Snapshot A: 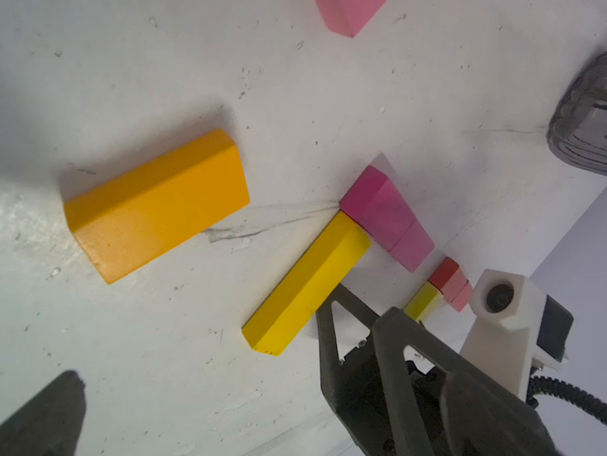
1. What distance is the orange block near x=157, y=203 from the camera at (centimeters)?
The depth is 12.1 centimeters.
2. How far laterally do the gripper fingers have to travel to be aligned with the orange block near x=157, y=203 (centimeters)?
About 3.7 centimeters to the left.
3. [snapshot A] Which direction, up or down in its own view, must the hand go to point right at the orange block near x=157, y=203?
Camera frame says up.
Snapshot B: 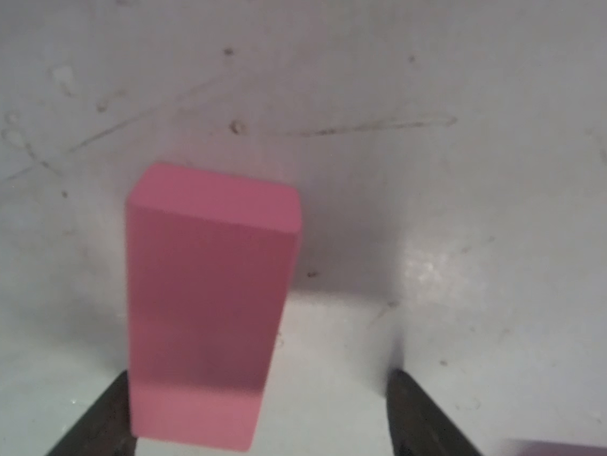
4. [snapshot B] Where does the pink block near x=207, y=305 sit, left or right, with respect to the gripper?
I'd say left.
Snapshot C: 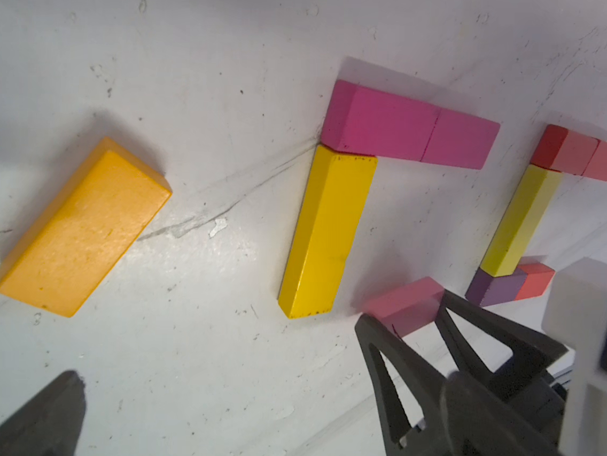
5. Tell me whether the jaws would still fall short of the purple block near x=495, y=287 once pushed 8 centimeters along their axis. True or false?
true
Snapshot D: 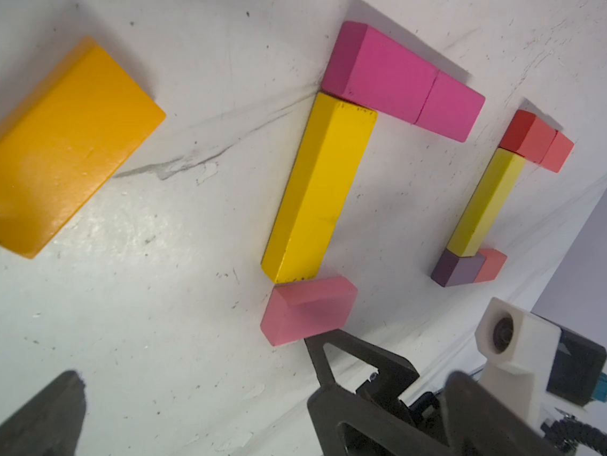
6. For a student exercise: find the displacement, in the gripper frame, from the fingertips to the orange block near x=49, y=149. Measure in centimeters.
Approximately 6.1 centimeters to the left, 5.1 centimeters up and 3.2 centimeters forward.
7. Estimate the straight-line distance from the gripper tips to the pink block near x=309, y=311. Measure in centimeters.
11.5 centimeters, roughly.
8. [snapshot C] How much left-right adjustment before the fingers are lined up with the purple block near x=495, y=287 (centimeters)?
About 19.1 centimeters to the right, I think.
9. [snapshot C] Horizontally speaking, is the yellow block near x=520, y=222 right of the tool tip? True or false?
true
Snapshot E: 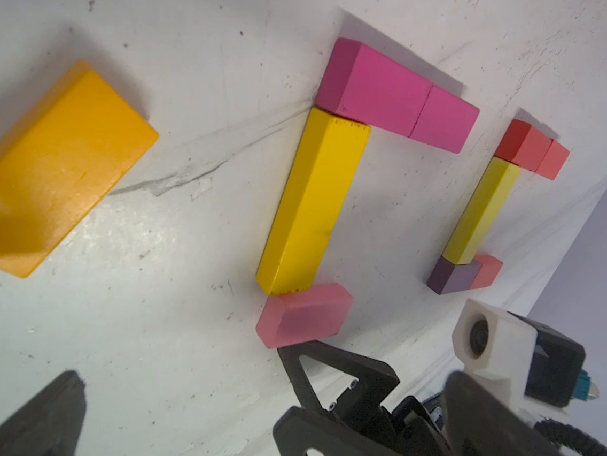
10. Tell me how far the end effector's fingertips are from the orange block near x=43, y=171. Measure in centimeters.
Roughly 8.4 centimeters.
